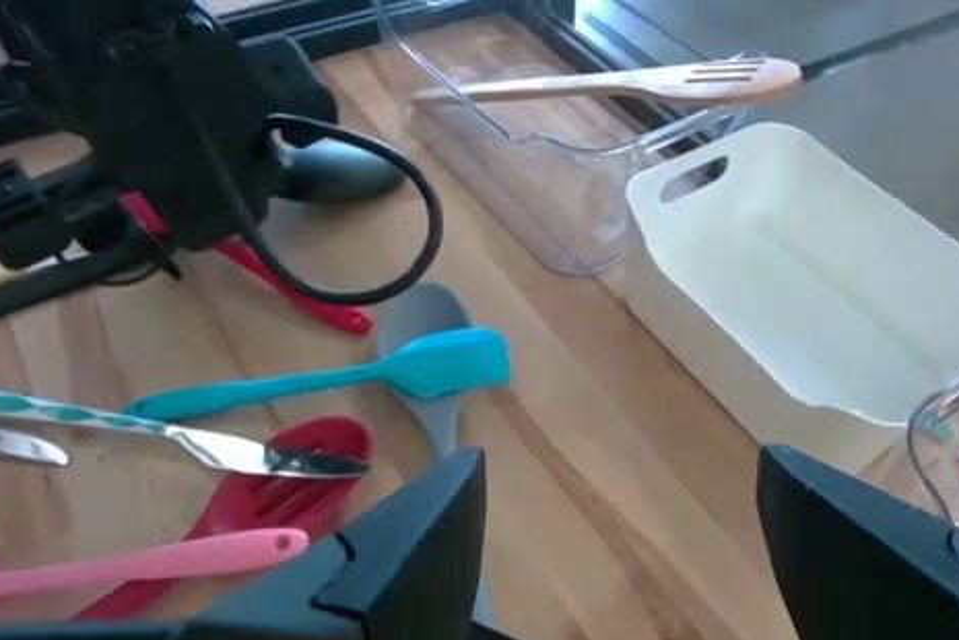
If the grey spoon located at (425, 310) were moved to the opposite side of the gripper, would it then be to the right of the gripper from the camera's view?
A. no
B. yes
B
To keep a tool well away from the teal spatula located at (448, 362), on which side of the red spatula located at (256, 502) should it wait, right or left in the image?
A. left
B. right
A
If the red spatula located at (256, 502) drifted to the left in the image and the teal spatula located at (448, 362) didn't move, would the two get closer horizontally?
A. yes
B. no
B
